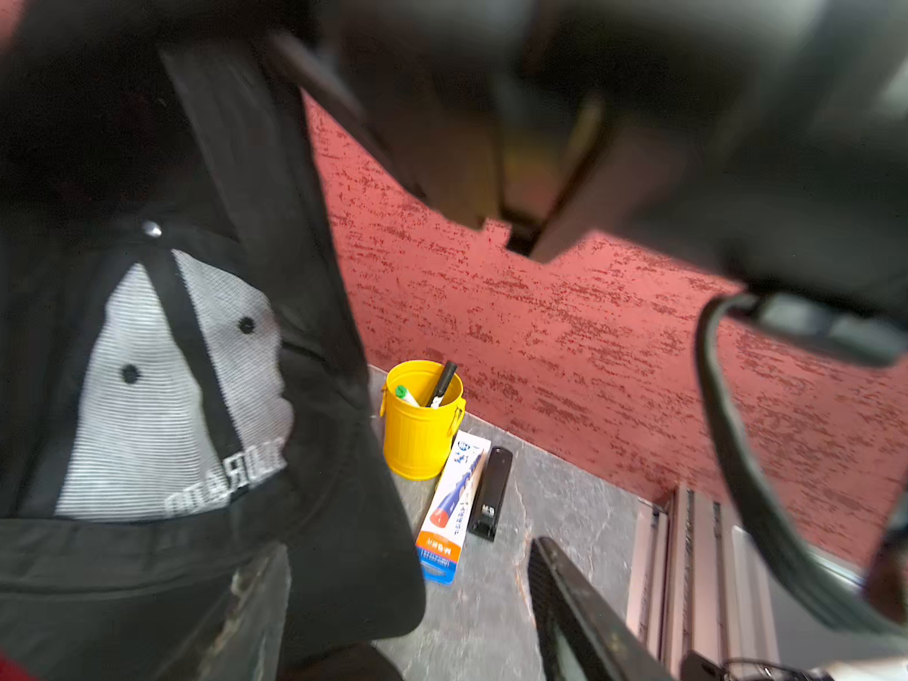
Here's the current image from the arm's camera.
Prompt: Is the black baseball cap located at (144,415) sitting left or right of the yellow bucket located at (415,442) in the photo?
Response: left

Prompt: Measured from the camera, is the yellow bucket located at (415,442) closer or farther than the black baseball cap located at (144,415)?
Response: farther

